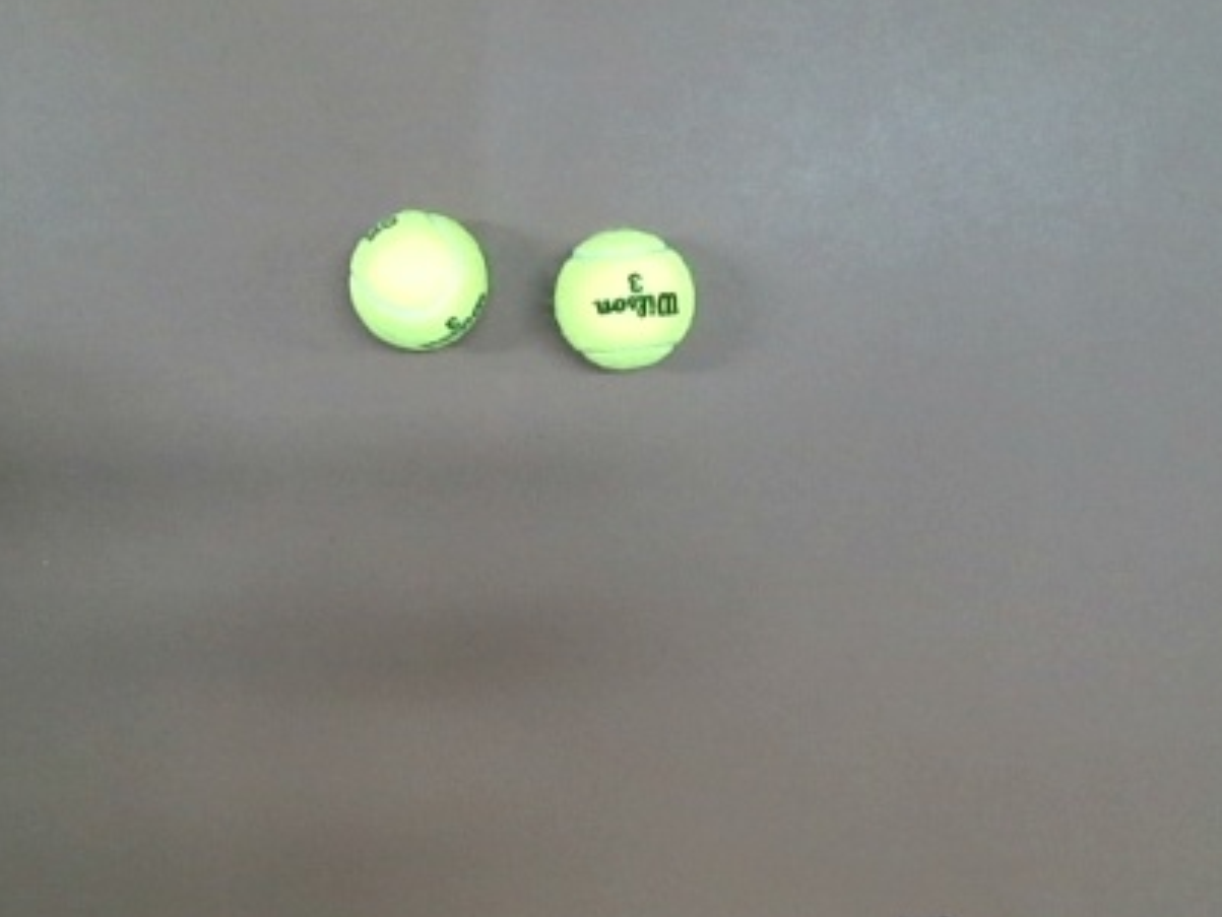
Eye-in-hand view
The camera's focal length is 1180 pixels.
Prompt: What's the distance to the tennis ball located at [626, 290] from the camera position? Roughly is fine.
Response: 55 cm

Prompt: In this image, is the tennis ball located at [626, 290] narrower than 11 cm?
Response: Yep

